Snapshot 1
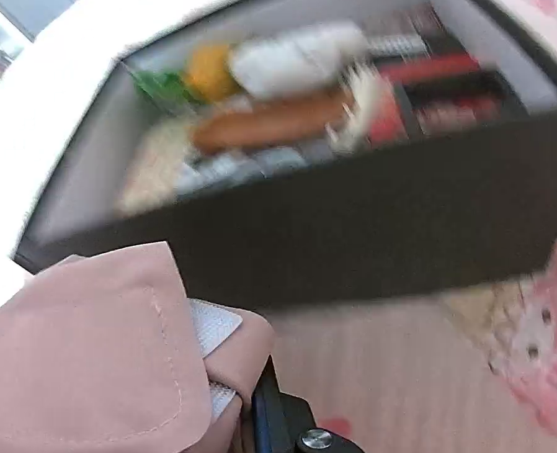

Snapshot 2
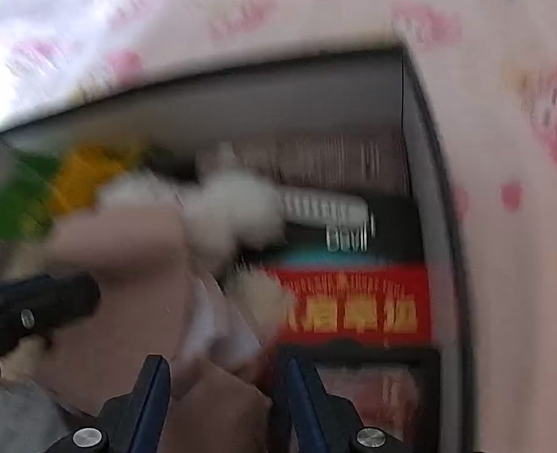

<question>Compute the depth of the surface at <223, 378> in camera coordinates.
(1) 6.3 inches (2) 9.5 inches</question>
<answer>1</answer>
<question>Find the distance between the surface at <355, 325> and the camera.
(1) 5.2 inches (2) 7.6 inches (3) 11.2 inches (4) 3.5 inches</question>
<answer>2</answer>
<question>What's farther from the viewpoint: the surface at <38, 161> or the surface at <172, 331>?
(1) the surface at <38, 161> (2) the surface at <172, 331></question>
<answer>1</answer>
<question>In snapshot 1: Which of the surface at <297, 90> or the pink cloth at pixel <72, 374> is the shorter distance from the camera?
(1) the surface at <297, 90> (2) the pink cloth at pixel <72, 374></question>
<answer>2</answer>
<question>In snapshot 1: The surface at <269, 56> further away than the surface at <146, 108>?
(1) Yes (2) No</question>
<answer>2</answer>
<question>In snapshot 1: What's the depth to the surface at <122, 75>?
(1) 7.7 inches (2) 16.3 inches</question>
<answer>2</answer>
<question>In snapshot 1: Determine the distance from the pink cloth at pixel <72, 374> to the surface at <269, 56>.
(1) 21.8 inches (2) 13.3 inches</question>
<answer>2</answer>
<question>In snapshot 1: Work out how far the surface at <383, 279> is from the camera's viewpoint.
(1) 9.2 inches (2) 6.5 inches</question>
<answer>1</answer>
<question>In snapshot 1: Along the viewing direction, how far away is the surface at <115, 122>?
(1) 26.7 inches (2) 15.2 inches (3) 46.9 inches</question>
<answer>2</answer>
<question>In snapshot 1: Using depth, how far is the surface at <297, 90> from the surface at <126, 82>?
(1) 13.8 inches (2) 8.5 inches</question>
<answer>2</answer>
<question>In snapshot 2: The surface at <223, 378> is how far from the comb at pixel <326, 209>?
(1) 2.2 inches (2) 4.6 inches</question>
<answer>2</answer>
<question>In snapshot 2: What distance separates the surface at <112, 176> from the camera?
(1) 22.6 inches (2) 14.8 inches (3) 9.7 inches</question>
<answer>3</answer>
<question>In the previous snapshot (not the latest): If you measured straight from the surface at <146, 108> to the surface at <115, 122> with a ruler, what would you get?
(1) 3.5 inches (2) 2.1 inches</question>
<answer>2</answer>
